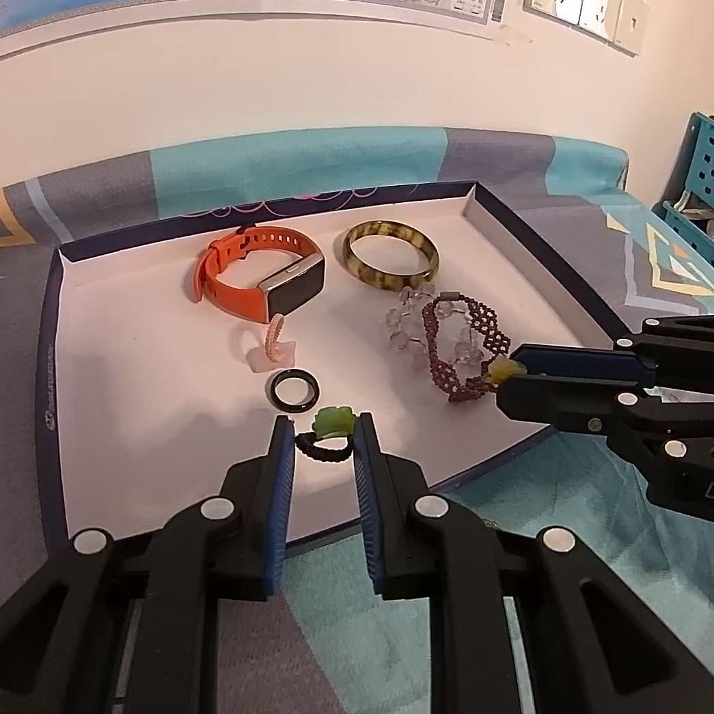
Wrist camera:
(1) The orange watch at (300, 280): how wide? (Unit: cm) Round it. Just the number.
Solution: 7
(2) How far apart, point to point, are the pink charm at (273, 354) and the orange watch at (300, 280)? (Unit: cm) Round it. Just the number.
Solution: 4
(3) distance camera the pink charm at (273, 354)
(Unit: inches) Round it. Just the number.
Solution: 8
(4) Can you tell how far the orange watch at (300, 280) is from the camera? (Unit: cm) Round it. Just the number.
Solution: 21
